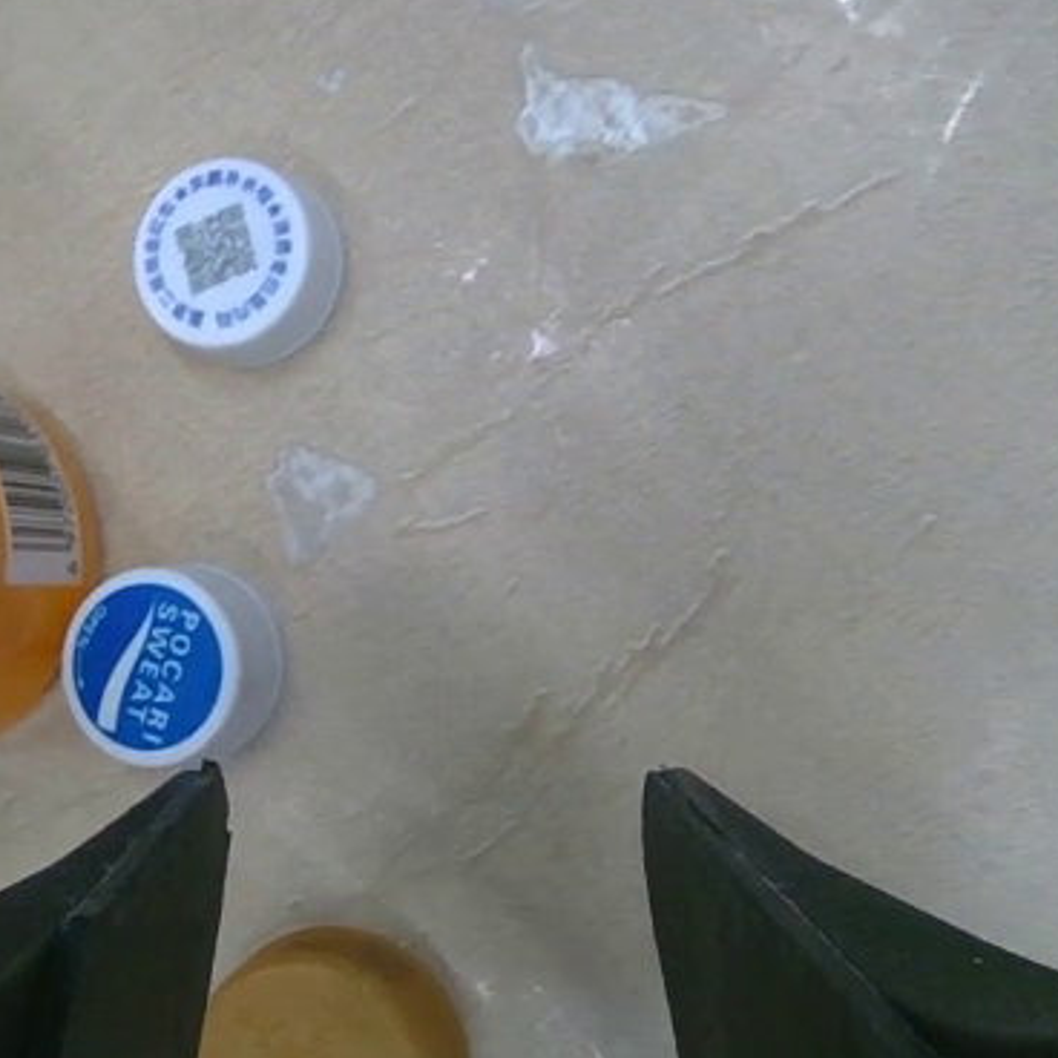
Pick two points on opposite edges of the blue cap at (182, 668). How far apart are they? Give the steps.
Actual size ~ 3.2 cm
Edge pixels: (64, 668), (283, 668)
Size in pixels = 283 - 64 = 219 px
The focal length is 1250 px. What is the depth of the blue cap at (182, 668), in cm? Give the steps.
Depth = focal length * actual size / size in pixels = 1250 * 3.2 / 219 = 18.3 cm
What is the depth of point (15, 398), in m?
0.202
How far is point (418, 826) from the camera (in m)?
0.185
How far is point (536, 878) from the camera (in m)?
0.180
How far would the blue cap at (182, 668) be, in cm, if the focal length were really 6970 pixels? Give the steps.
Depth = focal length * actual size / size in pixels = 6970 * 3.2 / 219 = 101.8 cm
